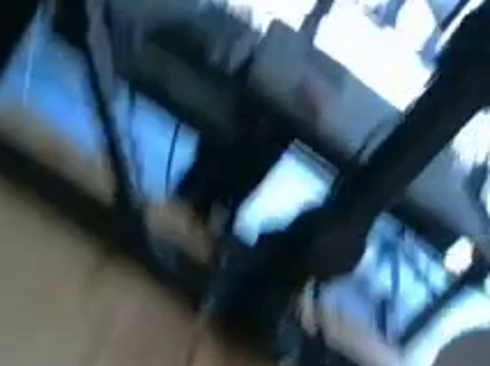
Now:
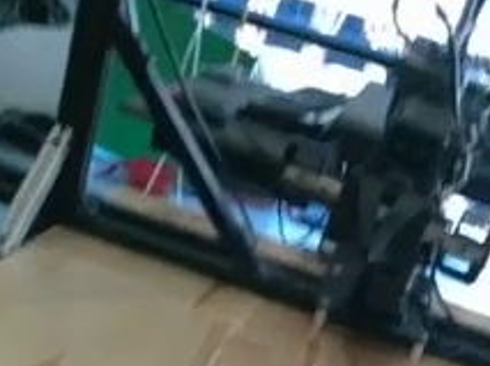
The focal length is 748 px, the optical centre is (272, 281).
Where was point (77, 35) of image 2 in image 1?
out of view
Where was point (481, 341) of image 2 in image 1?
[346, 365]
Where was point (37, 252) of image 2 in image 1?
out of view
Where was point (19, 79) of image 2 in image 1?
out of view
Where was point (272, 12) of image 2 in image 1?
out of view
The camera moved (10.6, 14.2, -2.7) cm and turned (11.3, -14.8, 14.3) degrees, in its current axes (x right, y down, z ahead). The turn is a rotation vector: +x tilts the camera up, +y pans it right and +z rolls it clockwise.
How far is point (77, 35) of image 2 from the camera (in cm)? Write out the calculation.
Same point in image 1: out of view, so can't triangulate
Estimated depth ≈ 74.9 cm
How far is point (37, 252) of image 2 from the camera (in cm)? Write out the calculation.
Same point in image 1: out of view, so can't triangulate
Estimated depth ≈ 75.5 cm
